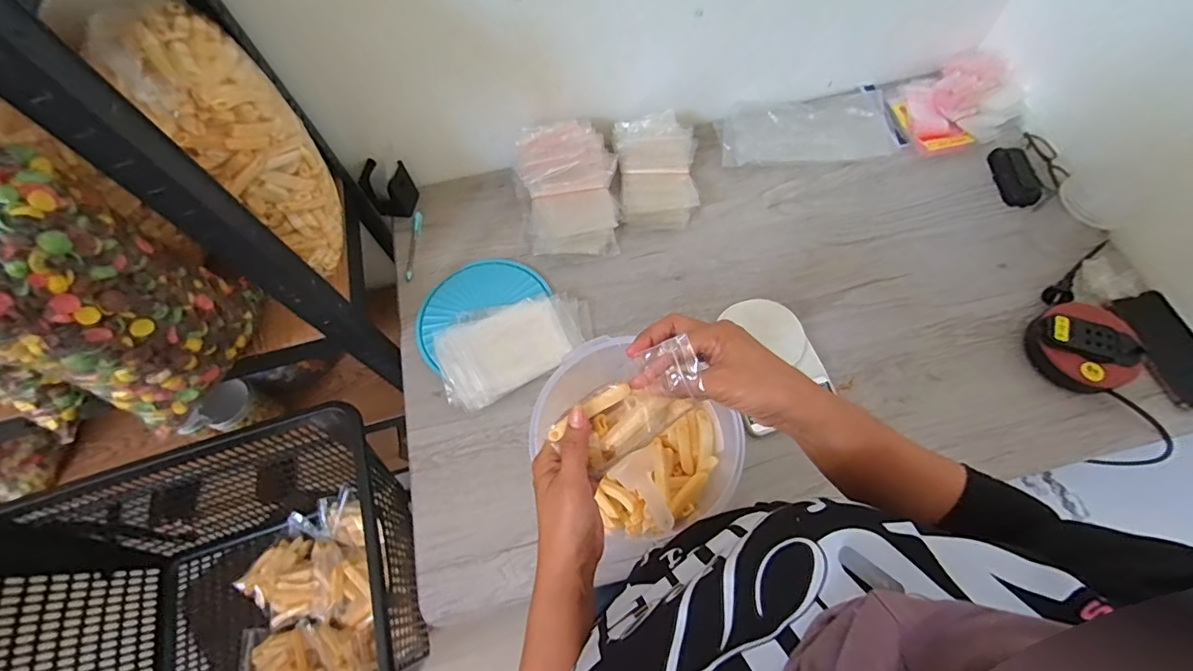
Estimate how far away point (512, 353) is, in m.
0.698
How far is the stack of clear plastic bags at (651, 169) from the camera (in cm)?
81.9
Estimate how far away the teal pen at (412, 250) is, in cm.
82.5
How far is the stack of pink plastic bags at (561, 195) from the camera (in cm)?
78.3
